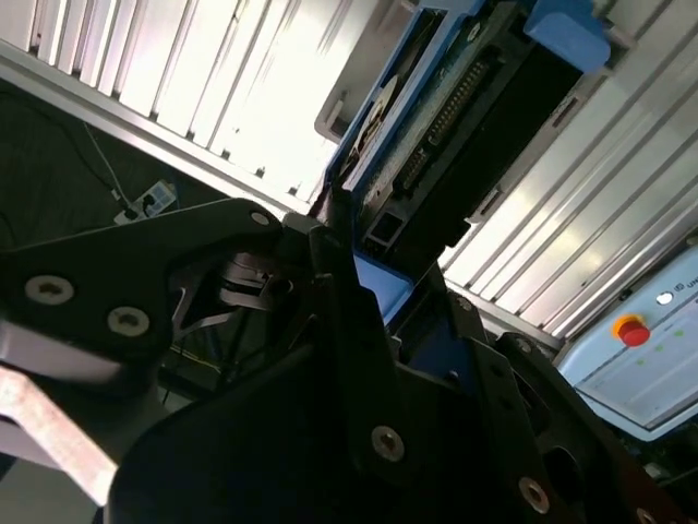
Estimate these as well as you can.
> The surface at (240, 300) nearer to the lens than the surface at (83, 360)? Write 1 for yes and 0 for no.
0
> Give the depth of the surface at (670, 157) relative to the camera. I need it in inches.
17.4 inches
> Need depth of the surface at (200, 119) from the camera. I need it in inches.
17.3 inches
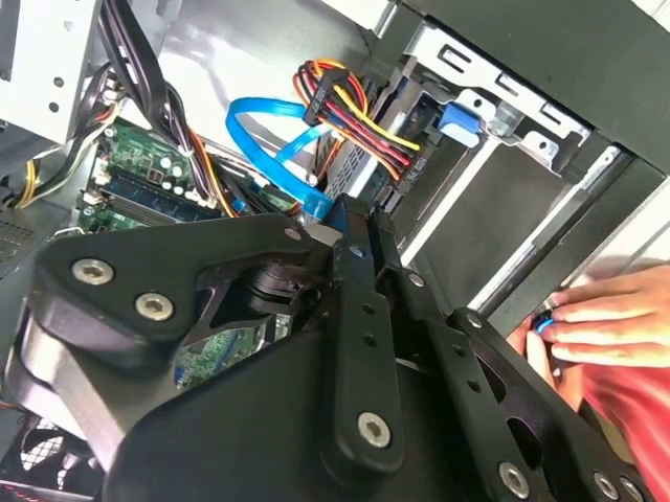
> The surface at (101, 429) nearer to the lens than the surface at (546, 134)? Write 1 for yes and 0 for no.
1
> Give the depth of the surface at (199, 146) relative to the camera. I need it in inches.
10.1 inches
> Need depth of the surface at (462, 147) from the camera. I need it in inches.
7.0 inches
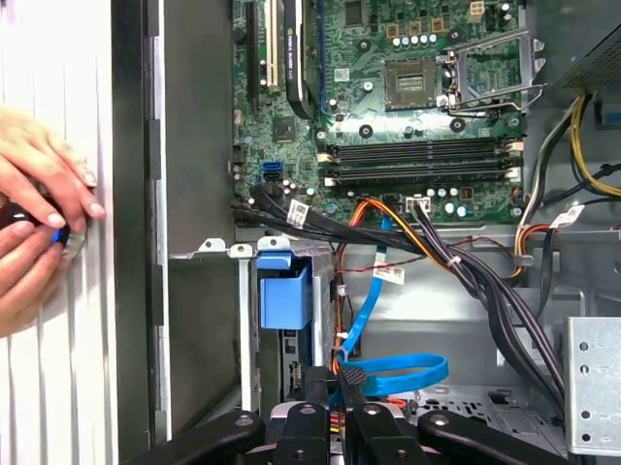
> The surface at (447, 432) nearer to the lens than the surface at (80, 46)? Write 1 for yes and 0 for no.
1
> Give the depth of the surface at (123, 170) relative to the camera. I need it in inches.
7.8 inches
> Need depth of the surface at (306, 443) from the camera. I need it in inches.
3.7 inches
